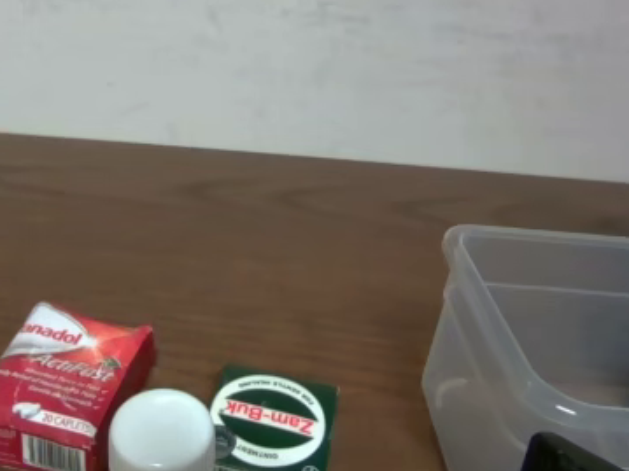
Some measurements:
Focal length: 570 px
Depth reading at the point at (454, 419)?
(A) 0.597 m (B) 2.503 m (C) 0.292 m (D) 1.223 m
C
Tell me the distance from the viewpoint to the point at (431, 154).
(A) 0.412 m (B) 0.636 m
B
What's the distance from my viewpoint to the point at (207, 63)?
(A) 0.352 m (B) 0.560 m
B
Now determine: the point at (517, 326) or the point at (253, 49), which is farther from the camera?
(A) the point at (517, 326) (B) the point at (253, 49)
B
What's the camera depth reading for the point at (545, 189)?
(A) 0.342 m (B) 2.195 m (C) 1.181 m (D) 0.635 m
D
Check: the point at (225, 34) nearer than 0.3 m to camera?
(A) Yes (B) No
B
